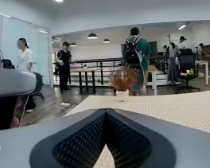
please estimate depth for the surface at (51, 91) Approx. 4002 millimetres.
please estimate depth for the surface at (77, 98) Approx. 3335 millimetres.
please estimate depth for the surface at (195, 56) Approx. 2697 millimetres.
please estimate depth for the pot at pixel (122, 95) Approx. 913 millimetres.
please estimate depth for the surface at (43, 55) Approx. 4074 millimetres.
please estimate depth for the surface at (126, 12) Approx. 3580 millimetres.
